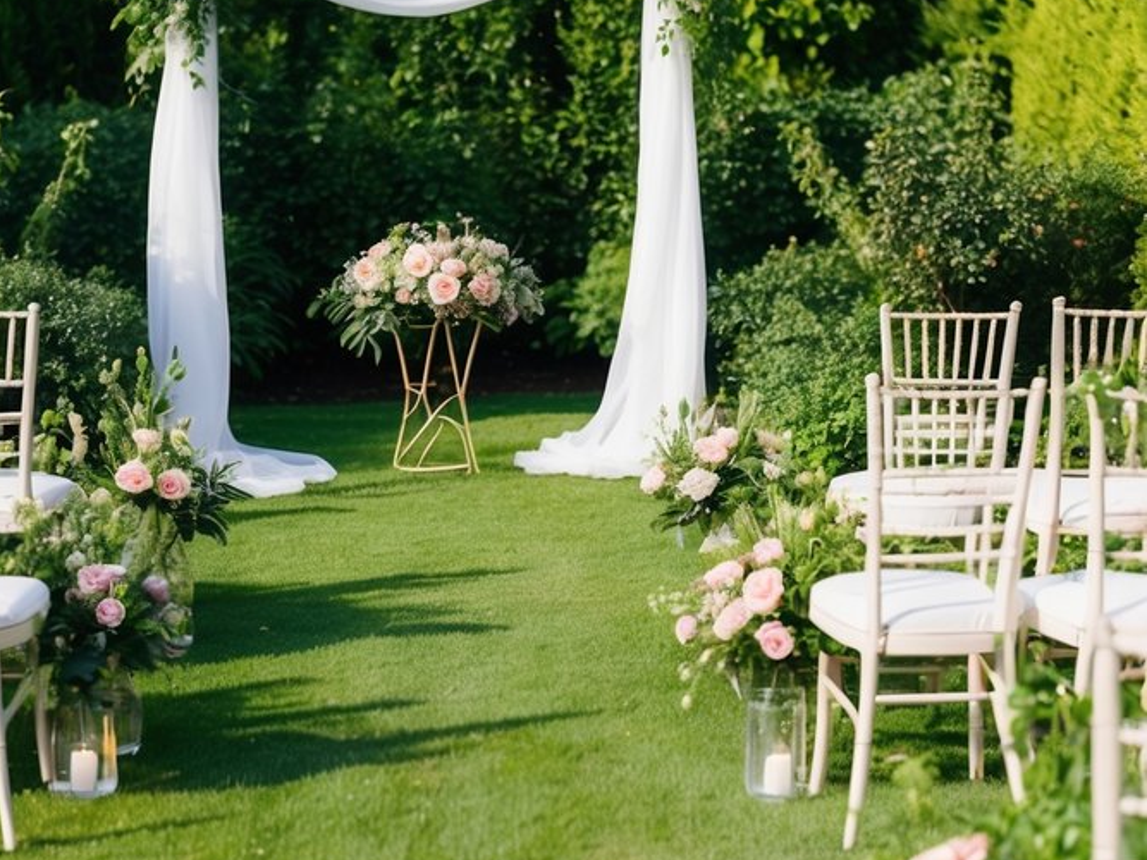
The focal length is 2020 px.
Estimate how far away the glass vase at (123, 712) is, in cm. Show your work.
Edge pixels: (109, 670), (136, 754)
Physical size ≈ 22.3 cm
Apparent size = √((136 - 109)² + (754 - 670)²) = 88 px
Depth = focal length · physical size / apparent size = 2020 · 22.3 / 88 = 511.9 cm
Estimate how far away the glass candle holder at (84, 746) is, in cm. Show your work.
Edge pixels: (83, 694), (83, 800)
Physical size ≈ 26.0 cm
Apparent size = 800 - 694 = 106 px
Depth = focal length · physical size / apparent size = 2020 · 26.0 / 106 = 495.5 cm
